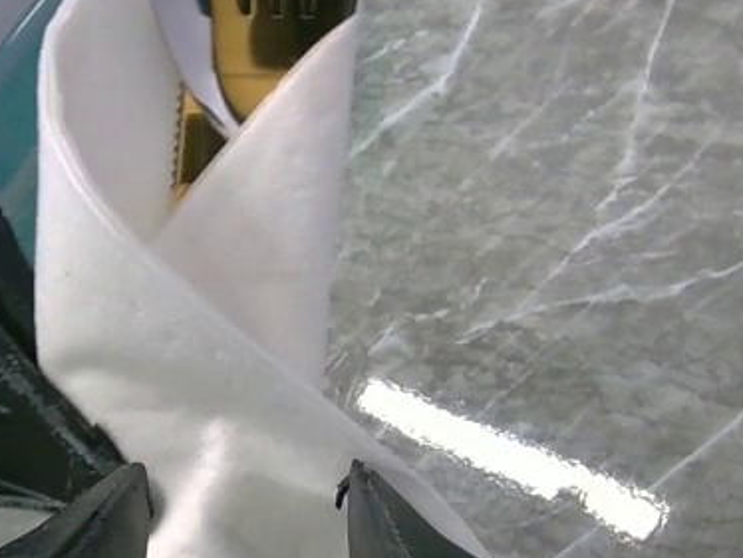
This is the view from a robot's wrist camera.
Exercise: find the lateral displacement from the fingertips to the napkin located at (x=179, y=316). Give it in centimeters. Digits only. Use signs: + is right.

-1.1

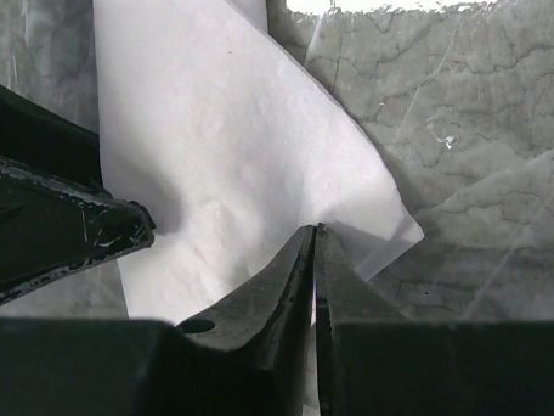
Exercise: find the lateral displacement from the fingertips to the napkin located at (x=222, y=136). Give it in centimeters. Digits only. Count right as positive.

-2.9

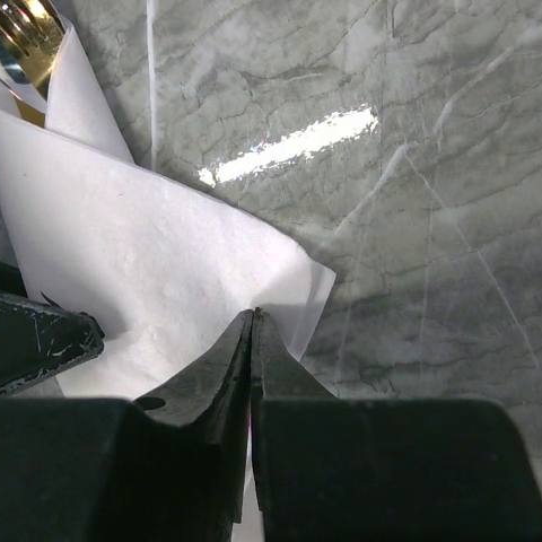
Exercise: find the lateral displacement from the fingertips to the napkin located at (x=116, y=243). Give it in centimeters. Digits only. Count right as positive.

-4.8

